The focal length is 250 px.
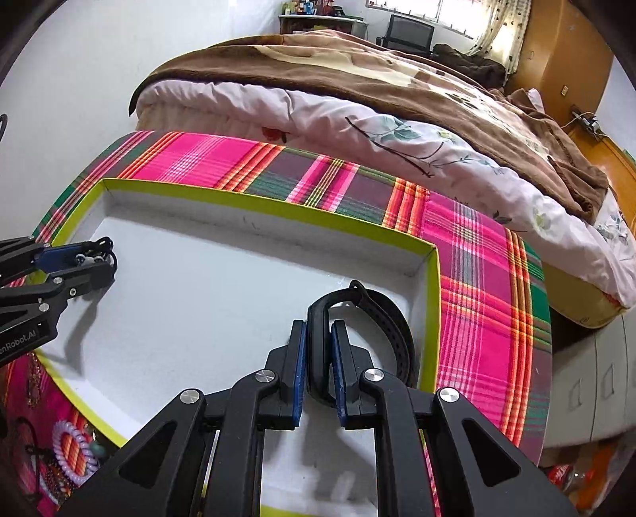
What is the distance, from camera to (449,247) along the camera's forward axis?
17.5cm

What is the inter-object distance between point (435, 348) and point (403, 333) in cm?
2.1

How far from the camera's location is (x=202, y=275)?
0.473ft

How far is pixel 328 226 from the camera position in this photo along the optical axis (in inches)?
5.56

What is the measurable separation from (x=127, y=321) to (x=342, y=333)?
136mm

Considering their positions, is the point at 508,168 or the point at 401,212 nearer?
the point at 401,212

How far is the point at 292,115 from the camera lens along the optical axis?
42.5 centimetres

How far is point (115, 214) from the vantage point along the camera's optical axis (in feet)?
0.545

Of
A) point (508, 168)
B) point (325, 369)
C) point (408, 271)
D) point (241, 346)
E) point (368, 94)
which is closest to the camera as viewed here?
point (325, 369)

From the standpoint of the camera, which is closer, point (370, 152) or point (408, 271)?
point (408, 271)

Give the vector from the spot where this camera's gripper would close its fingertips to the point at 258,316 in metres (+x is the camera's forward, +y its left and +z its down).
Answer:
(0.005, 0.034, -0.009)

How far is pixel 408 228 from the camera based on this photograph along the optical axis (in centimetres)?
18.1

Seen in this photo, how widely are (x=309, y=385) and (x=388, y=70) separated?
0.966 metres

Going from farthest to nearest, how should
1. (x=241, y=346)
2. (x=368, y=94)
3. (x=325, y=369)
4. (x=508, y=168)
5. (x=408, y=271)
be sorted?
(x=368, y=94) > (x=508, y=168) > (x=408, y=271) > (x=241, y=346) > (x=325, y=369)

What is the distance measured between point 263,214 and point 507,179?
48.5cm

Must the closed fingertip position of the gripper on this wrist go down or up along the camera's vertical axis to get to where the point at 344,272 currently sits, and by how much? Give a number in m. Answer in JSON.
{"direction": "up", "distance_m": 0.033}

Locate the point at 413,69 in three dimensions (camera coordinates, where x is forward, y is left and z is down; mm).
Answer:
(716, -412, -831)

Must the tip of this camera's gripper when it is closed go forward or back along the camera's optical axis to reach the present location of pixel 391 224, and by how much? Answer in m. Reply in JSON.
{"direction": "forward", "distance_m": 0.053}

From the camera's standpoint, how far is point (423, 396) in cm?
6.7

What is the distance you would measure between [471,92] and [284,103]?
1.087m

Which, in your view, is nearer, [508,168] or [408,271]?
[408,271]

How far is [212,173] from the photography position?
201 millimetres

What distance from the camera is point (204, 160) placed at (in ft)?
0.693

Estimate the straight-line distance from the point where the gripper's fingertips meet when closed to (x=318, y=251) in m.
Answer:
0.053

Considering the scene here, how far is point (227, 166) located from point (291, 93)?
361 millimetres

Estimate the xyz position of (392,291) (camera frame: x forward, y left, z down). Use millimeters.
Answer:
(148, -48, 15)

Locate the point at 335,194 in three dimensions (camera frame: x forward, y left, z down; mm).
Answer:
(194, -16, -59)
